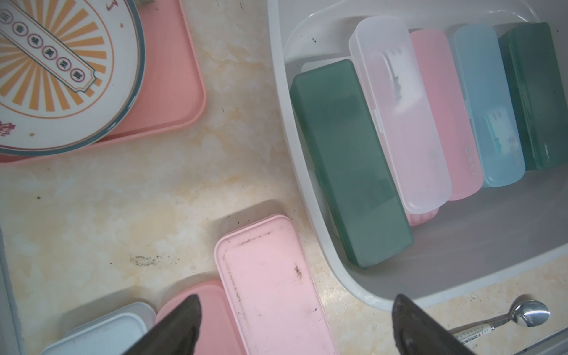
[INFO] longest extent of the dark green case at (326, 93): 0.19 m
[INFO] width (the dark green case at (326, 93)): 0.07 m
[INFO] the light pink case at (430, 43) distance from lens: 0.25 m
